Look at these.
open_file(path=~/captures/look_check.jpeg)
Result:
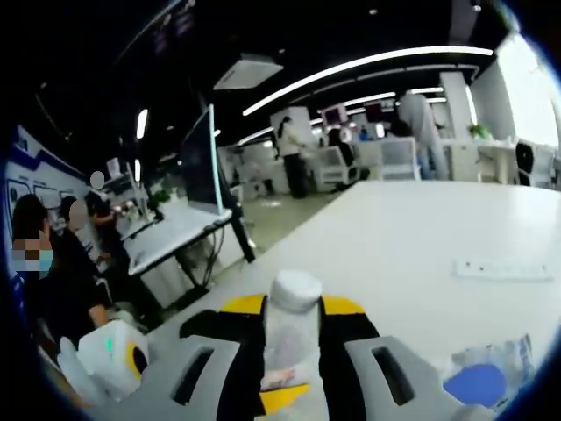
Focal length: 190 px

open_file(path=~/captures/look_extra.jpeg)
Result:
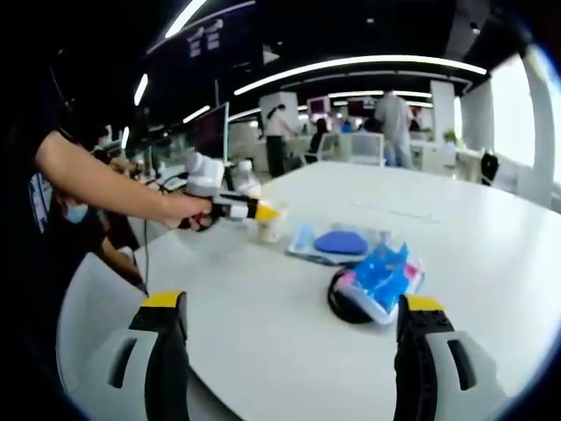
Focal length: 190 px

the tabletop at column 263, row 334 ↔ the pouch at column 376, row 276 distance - 0.18 m.
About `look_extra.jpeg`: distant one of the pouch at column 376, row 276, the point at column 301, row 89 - The point at column 301, row 89.
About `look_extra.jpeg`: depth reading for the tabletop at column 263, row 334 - 0.22 m.
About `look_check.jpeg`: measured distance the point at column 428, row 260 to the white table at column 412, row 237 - 0.09 m.
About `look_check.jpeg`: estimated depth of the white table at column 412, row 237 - 0.36 m.
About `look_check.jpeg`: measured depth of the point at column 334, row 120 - 2.91 m.
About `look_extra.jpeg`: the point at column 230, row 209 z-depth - 0.32 m.
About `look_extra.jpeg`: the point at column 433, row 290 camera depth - 0.22 m.
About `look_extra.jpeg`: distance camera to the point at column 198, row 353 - 0.18 m.
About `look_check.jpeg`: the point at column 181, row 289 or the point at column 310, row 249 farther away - The point at column 181, row 289.
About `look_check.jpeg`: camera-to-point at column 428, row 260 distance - 0.28 m.
